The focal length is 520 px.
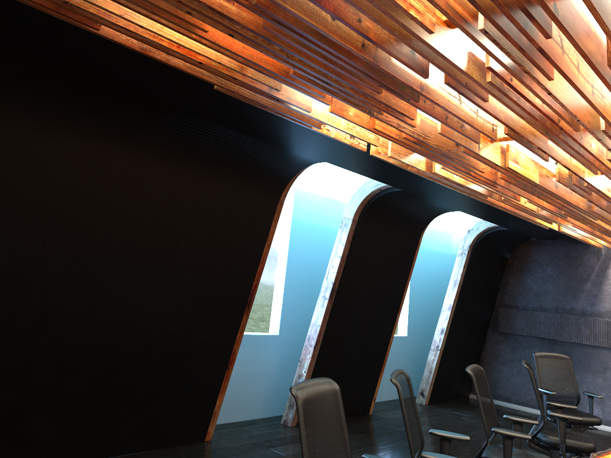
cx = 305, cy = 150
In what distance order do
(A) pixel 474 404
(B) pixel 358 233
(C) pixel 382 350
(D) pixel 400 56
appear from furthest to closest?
(A) pixel 474 404 → (C) pixel 382 350 → (B) pixel 358 233 → (D) pixel 400 56

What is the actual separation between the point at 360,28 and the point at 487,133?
168 cm

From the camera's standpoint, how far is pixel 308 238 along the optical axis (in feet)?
25.9

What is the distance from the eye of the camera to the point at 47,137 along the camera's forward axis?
4073mm

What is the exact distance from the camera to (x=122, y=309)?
476cm

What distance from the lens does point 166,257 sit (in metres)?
4.98

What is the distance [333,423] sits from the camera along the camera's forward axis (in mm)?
3092

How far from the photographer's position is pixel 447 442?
153 inches

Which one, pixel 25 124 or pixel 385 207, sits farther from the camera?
pixel 385 207

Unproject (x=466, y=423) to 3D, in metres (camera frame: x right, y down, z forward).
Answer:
(2.45, 4.13, 7.93)

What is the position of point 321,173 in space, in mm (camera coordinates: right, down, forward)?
(249, 368, 8254)

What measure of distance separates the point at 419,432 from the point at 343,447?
37.8 inches

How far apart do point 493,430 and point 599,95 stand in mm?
2827

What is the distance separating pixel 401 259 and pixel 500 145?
361 cm

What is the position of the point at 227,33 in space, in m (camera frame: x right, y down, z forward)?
(-0.38, -0.58, 2.57)

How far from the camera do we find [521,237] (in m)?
9.69

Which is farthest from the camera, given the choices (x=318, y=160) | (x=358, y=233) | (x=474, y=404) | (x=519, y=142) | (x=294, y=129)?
(x=474, y=404)

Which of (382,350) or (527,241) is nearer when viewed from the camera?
(382,350)

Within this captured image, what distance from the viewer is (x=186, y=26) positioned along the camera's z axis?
8.37ft

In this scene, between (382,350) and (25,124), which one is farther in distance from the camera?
(382,350)

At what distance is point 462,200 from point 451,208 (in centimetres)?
68

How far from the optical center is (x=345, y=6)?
235 centimetres

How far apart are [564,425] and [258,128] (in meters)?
4.13
